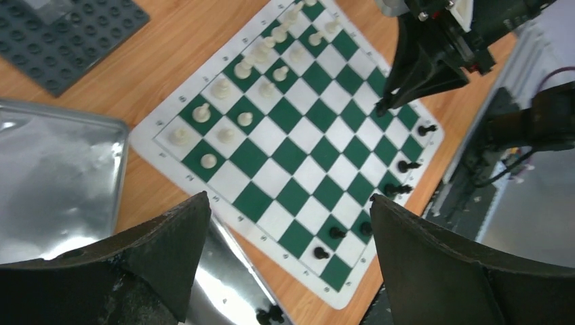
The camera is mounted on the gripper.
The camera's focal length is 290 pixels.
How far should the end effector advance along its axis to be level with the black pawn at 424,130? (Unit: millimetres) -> 253 mm along the approach axis.
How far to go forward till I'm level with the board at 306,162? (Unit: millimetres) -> About 162 mm.
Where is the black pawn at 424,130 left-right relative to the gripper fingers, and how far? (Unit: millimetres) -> About 208 mm to the right.
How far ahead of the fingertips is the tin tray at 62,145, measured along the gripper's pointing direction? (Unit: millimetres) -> Close to 109 mm.
